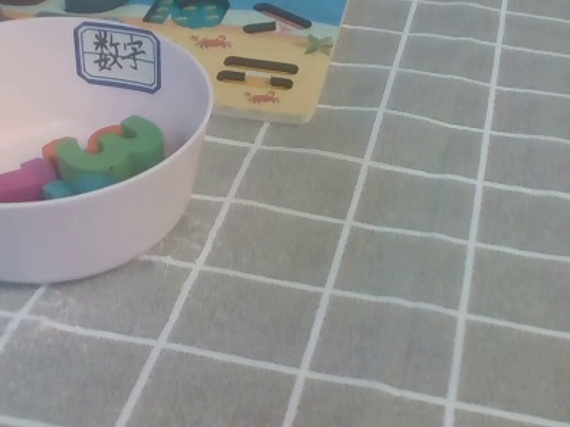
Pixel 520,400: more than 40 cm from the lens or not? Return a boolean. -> False
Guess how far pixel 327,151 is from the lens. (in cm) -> 38.7 cm.
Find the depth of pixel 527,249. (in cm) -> 33.5 cm.
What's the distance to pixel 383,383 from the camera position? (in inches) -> 11.2 in.
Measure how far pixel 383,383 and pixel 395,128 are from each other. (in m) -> 0.153 m.
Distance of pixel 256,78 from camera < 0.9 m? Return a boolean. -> True
